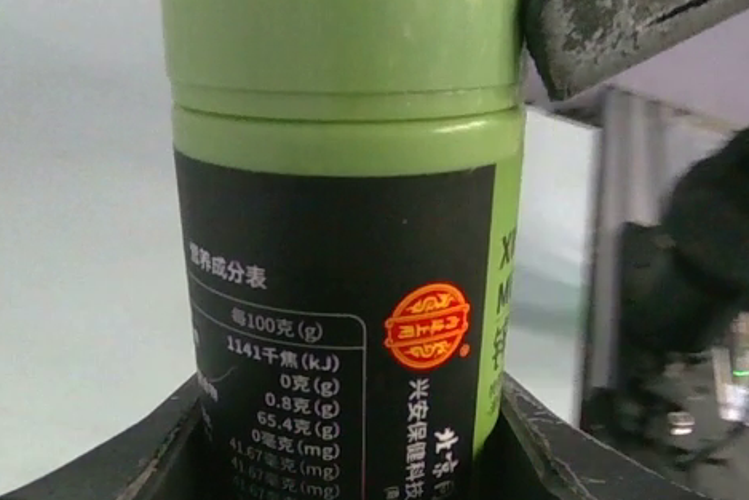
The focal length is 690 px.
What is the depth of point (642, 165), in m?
0.611
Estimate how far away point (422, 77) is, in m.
0.079
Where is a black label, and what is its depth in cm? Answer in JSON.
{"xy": [336, 261], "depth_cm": 8.6}
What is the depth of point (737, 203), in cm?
37.2
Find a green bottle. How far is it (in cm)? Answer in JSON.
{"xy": [345, 42], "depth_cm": 7.6}
